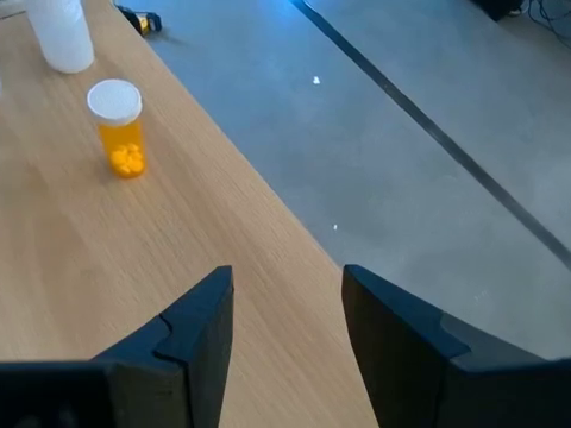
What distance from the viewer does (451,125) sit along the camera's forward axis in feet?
5.930

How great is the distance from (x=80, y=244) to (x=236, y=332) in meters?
0.102

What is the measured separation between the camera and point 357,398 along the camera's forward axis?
0.702ft

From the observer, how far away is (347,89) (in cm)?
174.2

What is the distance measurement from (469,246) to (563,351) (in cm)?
47.5

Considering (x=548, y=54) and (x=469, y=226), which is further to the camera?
(x=548, y=54)

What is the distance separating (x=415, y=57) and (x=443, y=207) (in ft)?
2.750

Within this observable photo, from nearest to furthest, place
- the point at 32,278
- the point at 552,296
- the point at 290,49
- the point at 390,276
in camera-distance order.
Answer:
the point at 32,278
the point at 390,276
the point at 552,296
the point at 290,49

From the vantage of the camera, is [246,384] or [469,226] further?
[469,226]

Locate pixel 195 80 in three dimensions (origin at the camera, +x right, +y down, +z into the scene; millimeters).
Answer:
(-371, -550, 1555)

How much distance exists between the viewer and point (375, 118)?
1706mm

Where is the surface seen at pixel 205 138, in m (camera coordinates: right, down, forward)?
(-0.056, -0.052, 0.264)

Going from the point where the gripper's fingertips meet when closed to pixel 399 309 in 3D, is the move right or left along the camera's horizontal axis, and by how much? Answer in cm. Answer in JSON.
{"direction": "right", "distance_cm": 2.0}

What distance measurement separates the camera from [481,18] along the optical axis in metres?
2.249

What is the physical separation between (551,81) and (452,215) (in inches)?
46.49

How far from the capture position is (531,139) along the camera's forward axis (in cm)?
190.5

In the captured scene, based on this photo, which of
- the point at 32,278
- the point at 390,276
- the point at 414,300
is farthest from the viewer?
the point at 390,276

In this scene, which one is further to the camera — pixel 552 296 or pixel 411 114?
pixel 411 114

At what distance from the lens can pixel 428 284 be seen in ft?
4.624

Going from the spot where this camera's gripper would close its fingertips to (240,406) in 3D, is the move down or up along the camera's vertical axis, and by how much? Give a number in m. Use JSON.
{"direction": "down", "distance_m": 0.081}

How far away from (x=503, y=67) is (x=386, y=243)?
4.424 feet

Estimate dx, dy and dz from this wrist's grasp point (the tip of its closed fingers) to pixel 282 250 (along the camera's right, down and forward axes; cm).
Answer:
(-0.5, 0.4, 13.2)

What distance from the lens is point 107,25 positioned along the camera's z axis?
11.33 inches

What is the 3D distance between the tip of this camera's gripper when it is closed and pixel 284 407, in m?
0.125

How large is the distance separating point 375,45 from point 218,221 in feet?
6.358

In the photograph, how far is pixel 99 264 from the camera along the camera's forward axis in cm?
21.0

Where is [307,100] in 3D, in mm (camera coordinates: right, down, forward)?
(91, -485, 1654)
